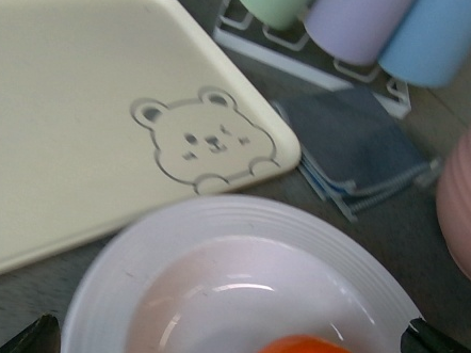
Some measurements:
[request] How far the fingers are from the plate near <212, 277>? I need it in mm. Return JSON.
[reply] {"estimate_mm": 160}
